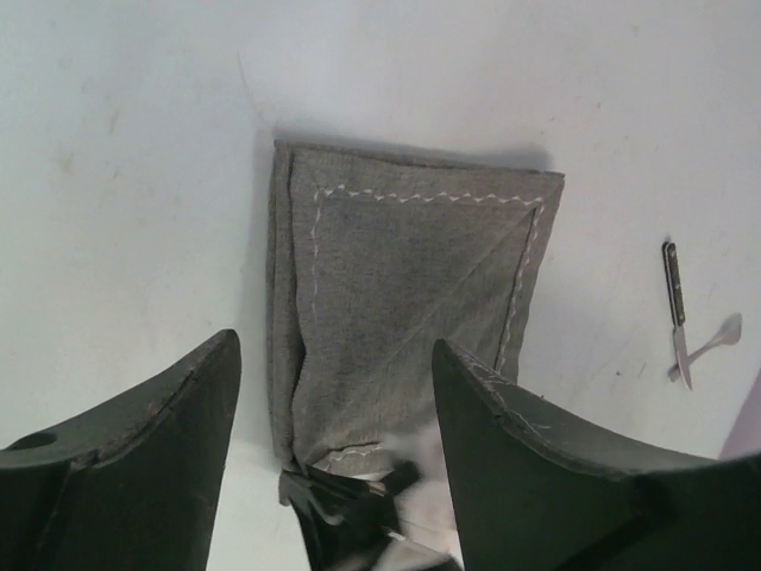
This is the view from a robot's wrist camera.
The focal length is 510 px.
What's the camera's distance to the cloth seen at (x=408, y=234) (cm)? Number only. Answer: 36.3
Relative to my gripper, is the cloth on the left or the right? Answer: right
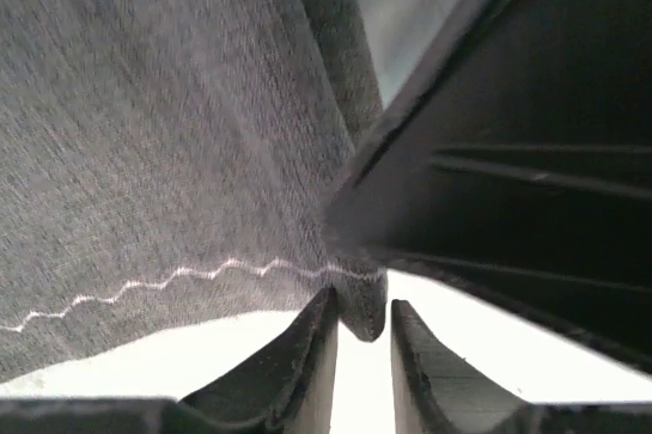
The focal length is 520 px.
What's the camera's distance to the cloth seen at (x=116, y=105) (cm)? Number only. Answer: 15.1
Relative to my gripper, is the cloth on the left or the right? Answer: left
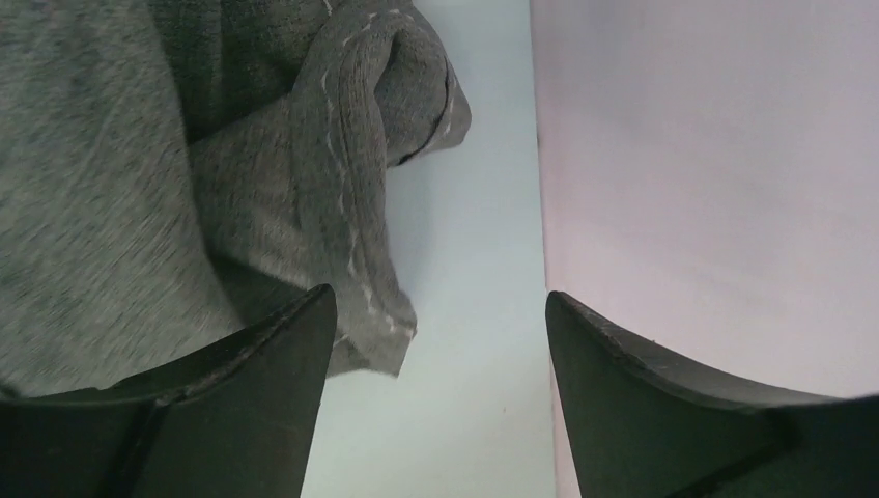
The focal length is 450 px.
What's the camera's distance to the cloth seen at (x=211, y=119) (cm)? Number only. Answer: 16.8
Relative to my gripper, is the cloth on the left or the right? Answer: left
